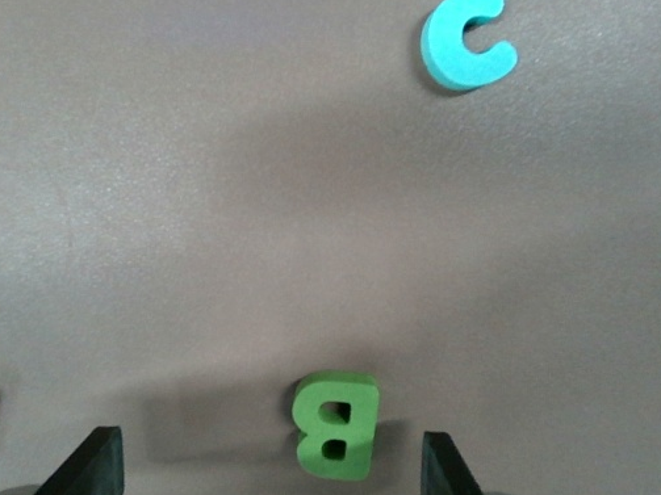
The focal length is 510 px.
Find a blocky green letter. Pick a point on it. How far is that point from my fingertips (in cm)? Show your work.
Where the fingertips would meet: at (273, 455), depth ≈ 16.4 cm
Blocky green letter: at (337, 402), depth ≈ 15.6 cm
Ahead = object depth - fingertip depth = 15.6 - 16.4 = -0.8 cm
Right of the fingertips ≈ 2.0 cm
Down from the fingertips ≈ -2.0 cm
Straight-line distance = sqrt(ahead^2 + right^2 + down^2) = sqrt((-0.8)^2 + 2.0^2 + (-2.0)^2) = 2.9 cm
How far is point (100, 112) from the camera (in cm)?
14.3
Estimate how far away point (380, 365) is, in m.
0.155
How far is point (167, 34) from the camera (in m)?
0.139
